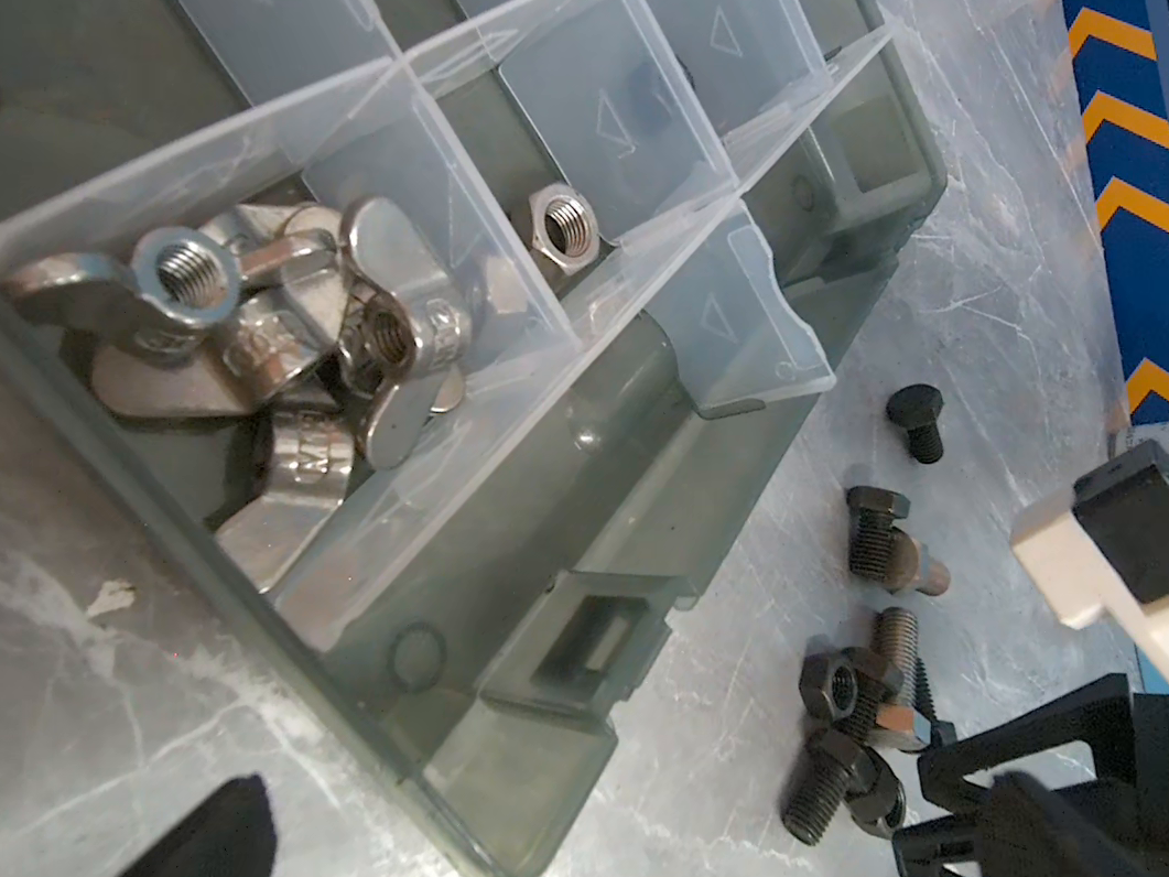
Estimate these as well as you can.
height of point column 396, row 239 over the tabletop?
It's 3.9 cm up.

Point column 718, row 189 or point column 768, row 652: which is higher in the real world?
It's point column 718, row 189.

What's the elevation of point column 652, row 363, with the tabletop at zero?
Its height is 0.0 cm.

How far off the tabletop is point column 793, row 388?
It's 4.5 cm up.

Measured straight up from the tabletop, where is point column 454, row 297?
It's 3.6 cm up.

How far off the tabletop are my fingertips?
I'd estimate 10.0 cm.

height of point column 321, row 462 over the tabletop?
It's 2.0 cm up.

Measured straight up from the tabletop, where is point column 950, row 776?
It's 3.5 cm up.

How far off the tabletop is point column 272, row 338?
Its height is 2.6 cm.

